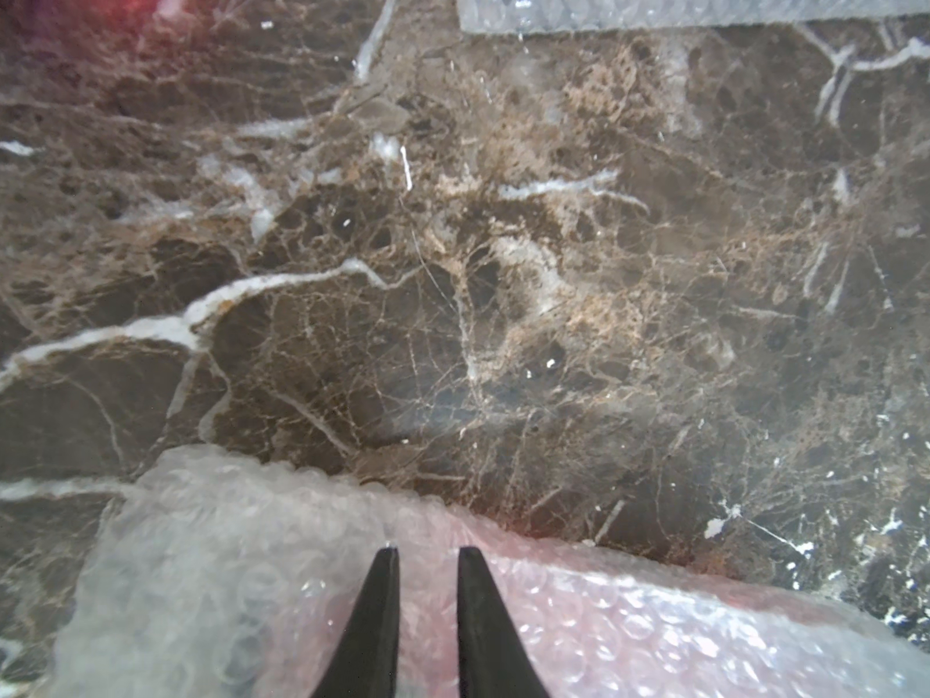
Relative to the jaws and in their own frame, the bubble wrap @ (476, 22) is 1.6 cm right, 11.9 cm up and 9.3 cm forward.
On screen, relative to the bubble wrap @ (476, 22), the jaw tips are lower.
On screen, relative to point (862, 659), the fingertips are higher.
